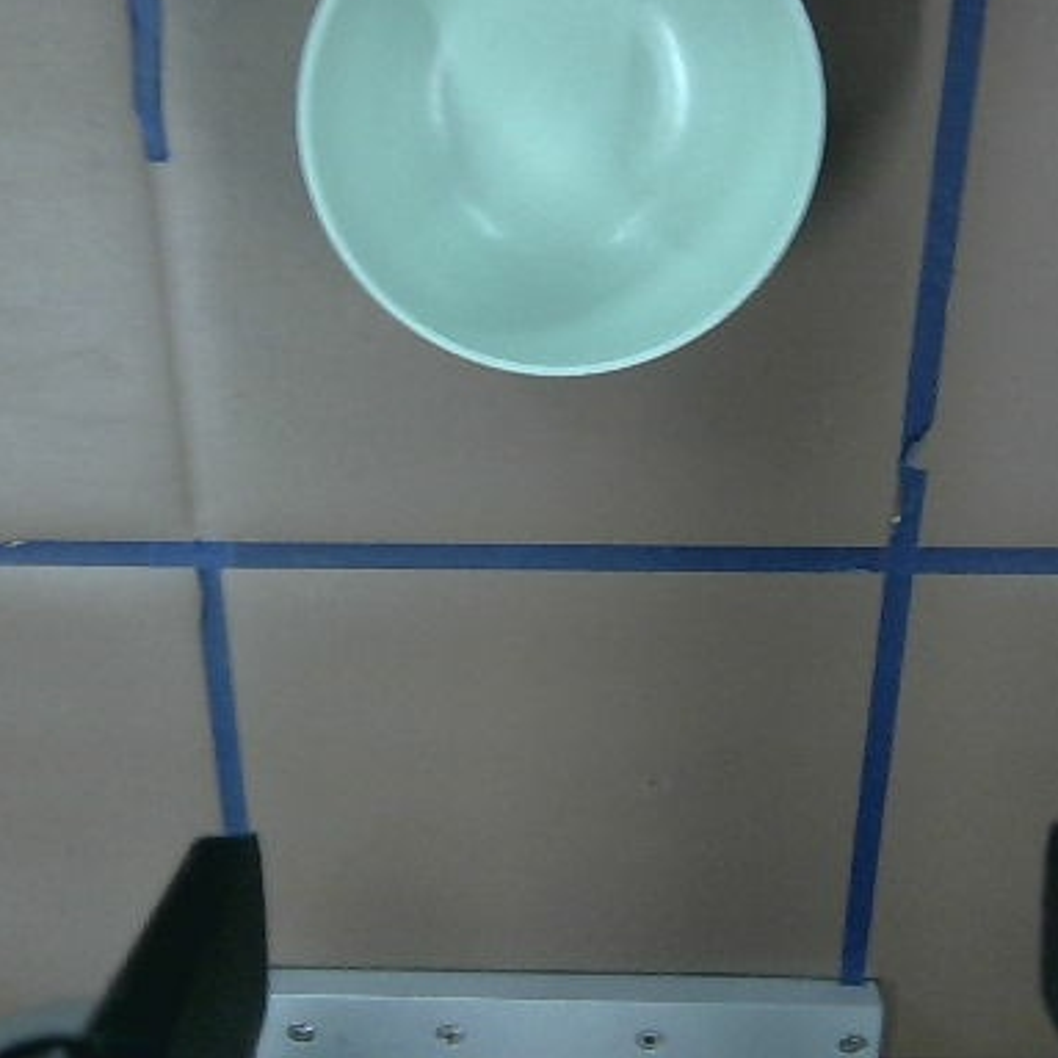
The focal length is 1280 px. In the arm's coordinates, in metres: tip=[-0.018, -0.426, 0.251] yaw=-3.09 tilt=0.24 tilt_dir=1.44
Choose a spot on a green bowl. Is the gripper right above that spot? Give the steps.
Green bowl: pixel (562, 92)
Spot straight below the gripper: (630, 372)
Gap right in the picture: about -0.019 m
Gap up in the picture: about 0.071 m
Picture right, in the arm's axes = (cos(yaw), sin(yaw)) = (cos(-3.09), sin(-3.09)) = (-0.999, -0.052)
Picture up, in the arm's axes = (-sin(yaw), cos(yaw)) = (0.052, -0.999)
Move = gap right * picture right + gap up * picture up = -0.019 * (-0.999, -0.052) + 0.071 * (0.052, -0.999) = (0.023, -0.070) m
New position = tip + move = (-0.018, -0.426) + (0.023, -0.070) = (0.005, -0.496) m
Length of the move = sqrt(0.023^2 + (-0.070)^2) = 0.074 m
Lined up (within 0.02 m)? 0.074 >= 0.02, so no
